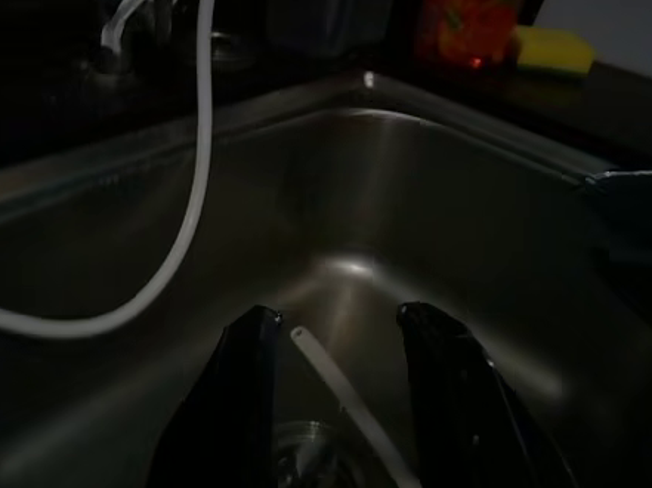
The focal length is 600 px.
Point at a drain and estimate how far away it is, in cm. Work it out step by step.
Pixel: (318, 476)
Opposite edges: (275, 483), (365, 486)
Size in pixels = √((365 − 275)² + (486 − 483)²) = 90 px
Physical size ≈ 6.9 cm
Depth = focal length × physical size / size in pixels = 600 × 6.9 / 90 = 46.0 cm
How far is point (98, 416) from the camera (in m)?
0.439
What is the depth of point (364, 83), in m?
0.575
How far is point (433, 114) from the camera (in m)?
0.548
